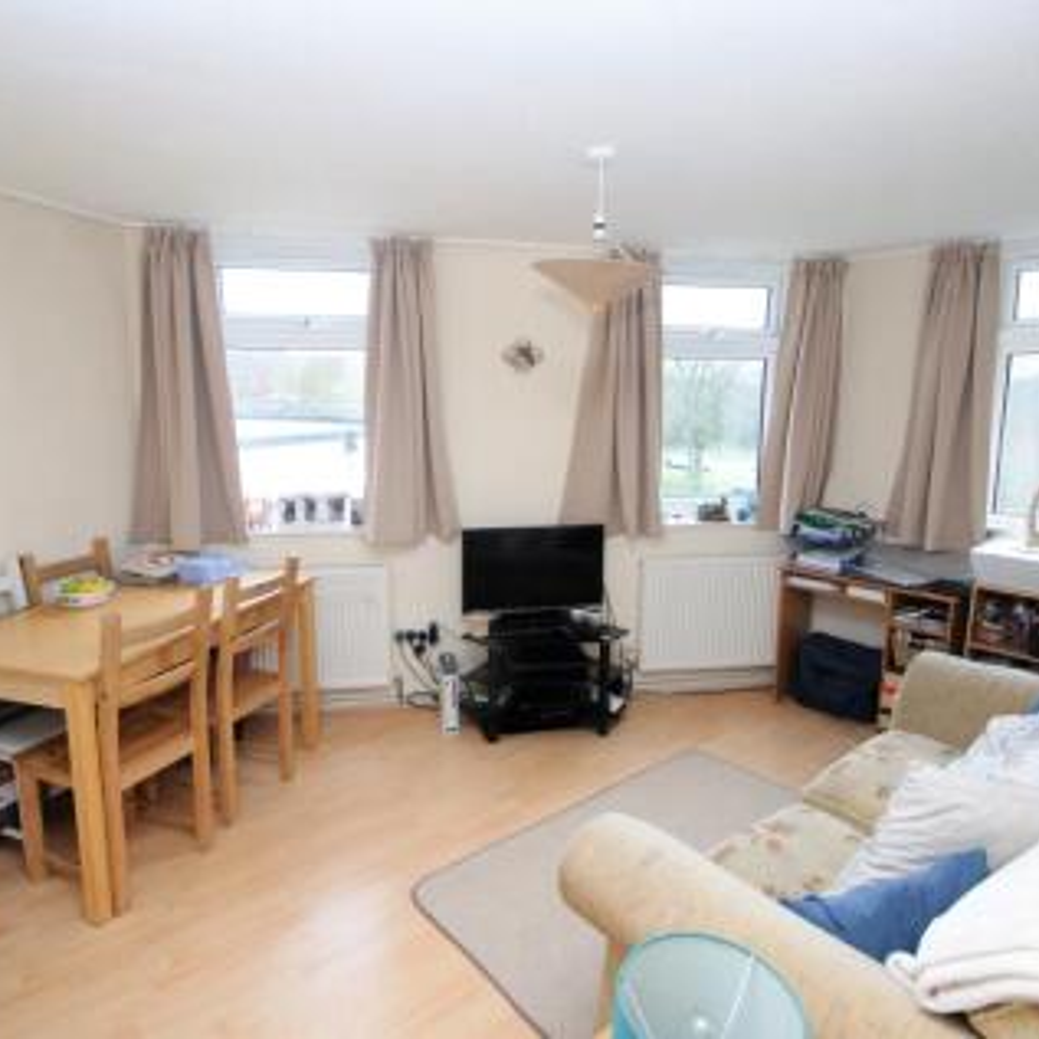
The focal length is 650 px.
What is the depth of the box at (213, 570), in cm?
288.6
